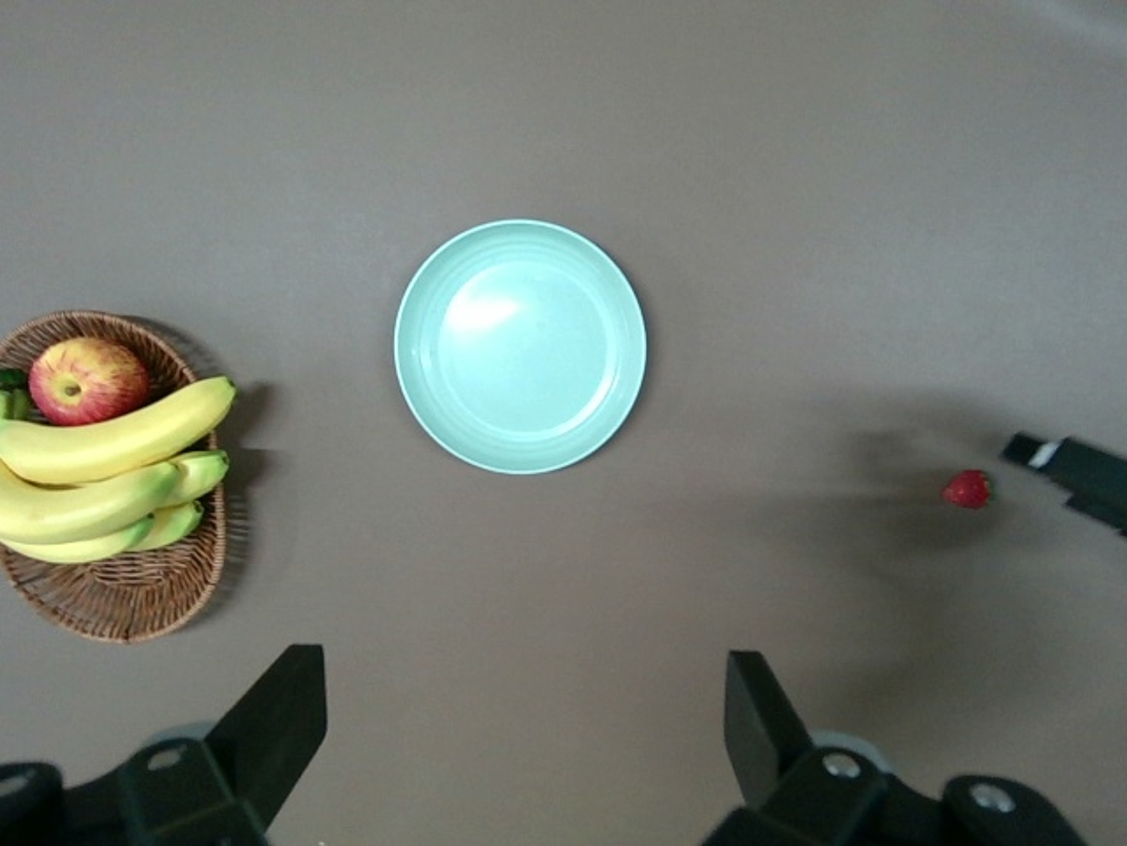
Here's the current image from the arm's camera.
Which side of the red-yellow apple at x=88, y=379 is the strawberry at x=969, y=492 on, left or right? Answer: Right.
Shooting from very close at one fixed distance, which of the red-yellow apple at x=88, y=379 or the plate at x=518, y=325 would need fewer photos stitched together to cover all of it? Answer: The red-yellow apple.
After a horizontal flip of this frame, like a selfie preview, where would the strawberry at x=969, y=492 appear: right or left? Answer: Left.
If the photo were rotated a quarter turn counterclockwise, would the red-yellow apple at x=88, y=379 end up nearer the top or bottom? Answer: Bottom.
